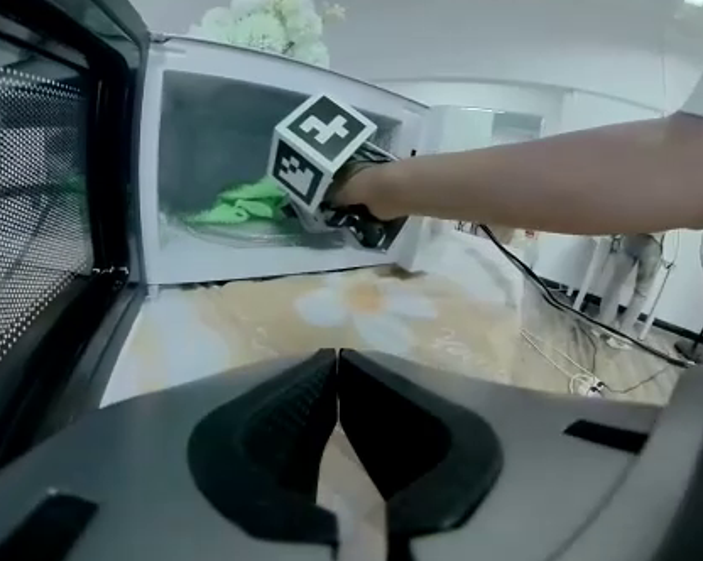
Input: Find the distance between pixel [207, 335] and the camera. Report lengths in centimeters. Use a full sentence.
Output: From the lens, pixel [207, 335] is about 20.5 cm away.
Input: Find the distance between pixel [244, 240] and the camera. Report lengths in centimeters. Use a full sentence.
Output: From the lens, pixel [244, 240] is about 27.4 cm away.
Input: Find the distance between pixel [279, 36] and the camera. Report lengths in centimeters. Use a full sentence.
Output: From the lens, pixel [279, 36] is about 18.2 cm away.
